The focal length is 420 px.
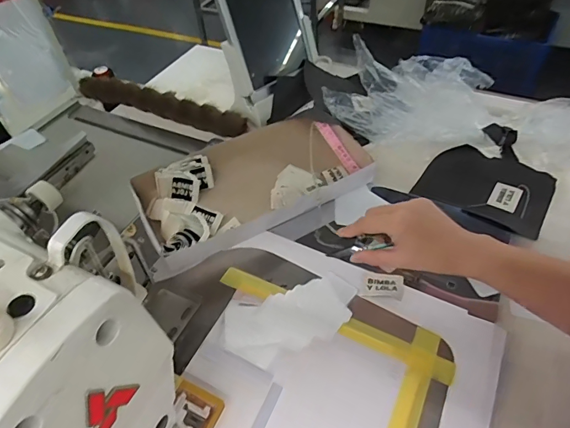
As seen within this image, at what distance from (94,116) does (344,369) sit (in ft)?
2.00

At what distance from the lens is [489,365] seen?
431 millimetres

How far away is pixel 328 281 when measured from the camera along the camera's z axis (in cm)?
49.7

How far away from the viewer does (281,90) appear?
0.72 m

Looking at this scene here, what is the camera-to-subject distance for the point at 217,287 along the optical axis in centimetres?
49.0

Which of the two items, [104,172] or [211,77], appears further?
[211,77]

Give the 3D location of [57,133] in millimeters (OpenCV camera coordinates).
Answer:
(-400, -141, 727)

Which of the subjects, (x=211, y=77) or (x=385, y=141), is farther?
(x=211, y=77)

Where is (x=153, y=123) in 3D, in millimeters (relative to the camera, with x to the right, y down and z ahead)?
(-234, -161, 740)

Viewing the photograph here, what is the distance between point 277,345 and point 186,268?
14.0 centimetres

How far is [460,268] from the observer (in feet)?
1.44

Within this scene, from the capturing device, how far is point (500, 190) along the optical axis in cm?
61.7

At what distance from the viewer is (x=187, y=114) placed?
0.72 m

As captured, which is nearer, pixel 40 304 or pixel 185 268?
pixel 40 304

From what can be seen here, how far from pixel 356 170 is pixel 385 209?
0.17 m

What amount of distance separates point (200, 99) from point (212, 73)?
126 millimetres

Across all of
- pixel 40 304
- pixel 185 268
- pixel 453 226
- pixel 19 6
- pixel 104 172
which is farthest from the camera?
pixel 19 6

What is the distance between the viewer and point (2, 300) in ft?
0.64

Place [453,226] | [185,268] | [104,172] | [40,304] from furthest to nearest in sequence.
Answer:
[104,172]
[185,268]
[453,226]
[40,304]

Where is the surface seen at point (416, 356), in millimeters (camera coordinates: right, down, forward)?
(134, 145, 439)

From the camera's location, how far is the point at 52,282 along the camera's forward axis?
0.20 m

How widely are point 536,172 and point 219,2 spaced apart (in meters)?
0.53

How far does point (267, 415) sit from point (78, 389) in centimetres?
24.7
